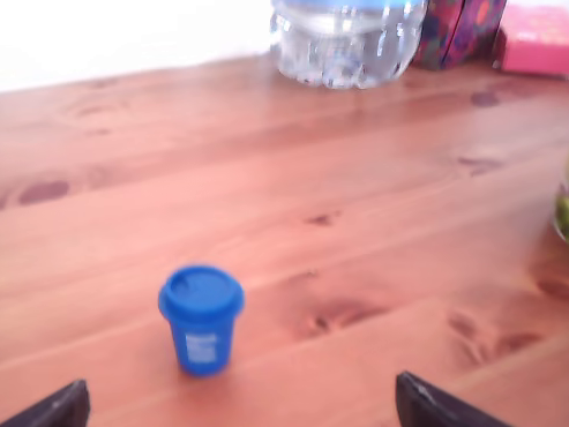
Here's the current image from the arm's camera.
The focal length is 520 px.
In the real world, the longest dimension of the blue capsule at 199,319 is about 1.9 inches.
The width across the blue capsule at 199,319 works out to 1.2 inches.
The depth of the blue capsule at 199,319 is 8.2 inches.
